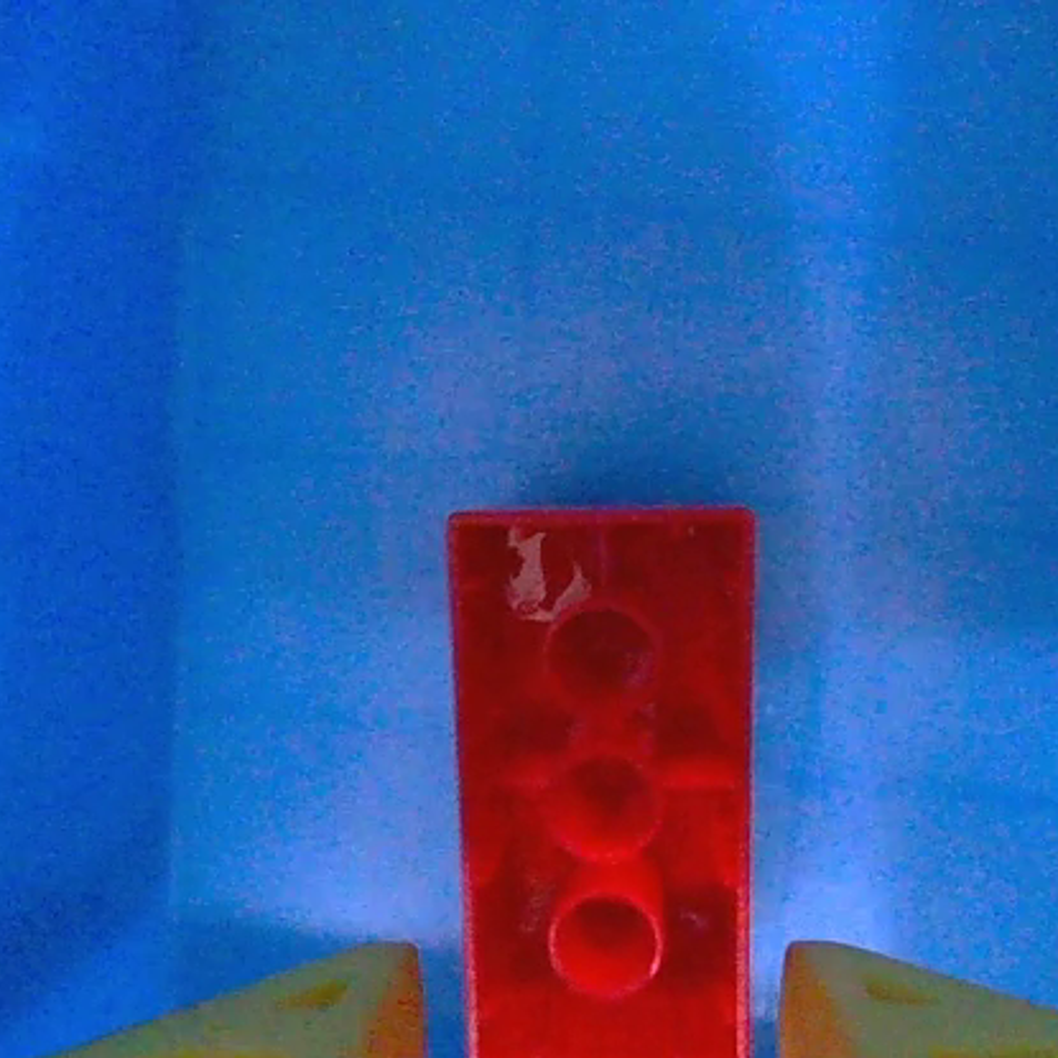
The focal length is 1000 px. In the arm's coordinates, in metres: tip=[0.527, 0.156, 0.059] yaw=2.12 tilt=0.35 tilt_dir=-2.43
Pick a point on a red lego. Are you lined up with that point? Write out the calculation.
Red lego: pixel (602, 791)
Spot straight below the gripper: (609, 912)
Error right in the picture ≈ -0.001 m
Error up in the picture ≈ 0.014 m
Picture right, in the arm's axes = (cos(yaw), sin(yaw)) = (cos(2.12), sin(2.12)) = (-0.522, 0.853)
Picture up, in the arm's axes = (-sin(yaw), cos(yaw)) = (-0.853, -0.522)
Move = error right * picture right + error up * picture up = -0.001 * (-0.522, 0.853) + 0.014 * (-0.853, -0.522) = (-0.011, -0.008) m
Target = tip + move = (0.527, 0.156) + (-0.011, -0.008) = (0.516, 0.148) m
Length of the move = sqrt((-0.011)^2 + (-0.008)^2) = 0.014 m
Lined up (within 0.02 m)? 0.014 < 0.02, so yes
